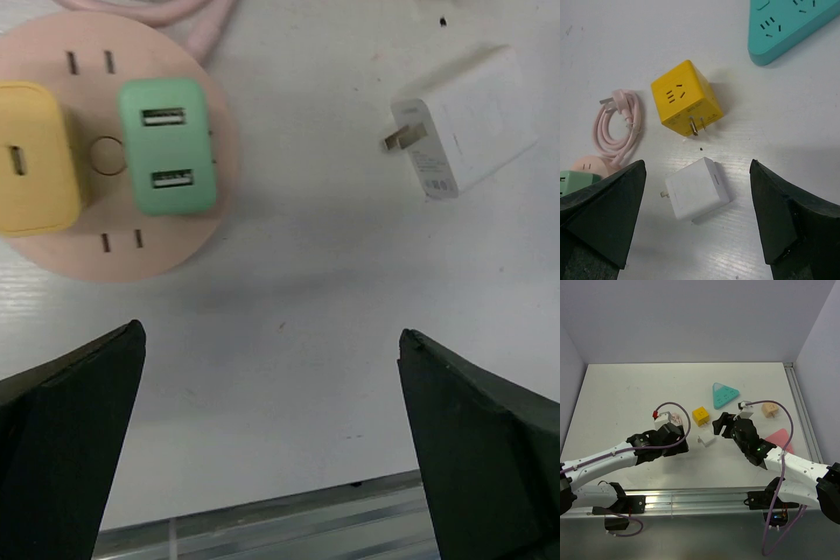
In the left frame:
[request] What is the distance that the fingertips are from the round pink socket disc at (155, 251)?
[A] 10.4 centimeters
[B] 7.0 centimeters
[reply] B
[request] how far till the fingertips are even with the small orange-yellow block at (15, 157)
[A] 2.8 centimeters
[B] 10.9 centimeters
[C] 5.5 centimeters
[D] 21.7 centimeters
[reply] A
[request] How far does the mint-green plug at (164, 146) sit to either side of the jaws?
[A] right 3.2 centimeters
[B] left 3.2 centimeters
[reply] B
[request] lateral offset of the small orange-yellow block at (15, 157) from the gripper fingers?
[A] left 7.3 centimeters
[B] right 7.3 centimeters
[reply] A
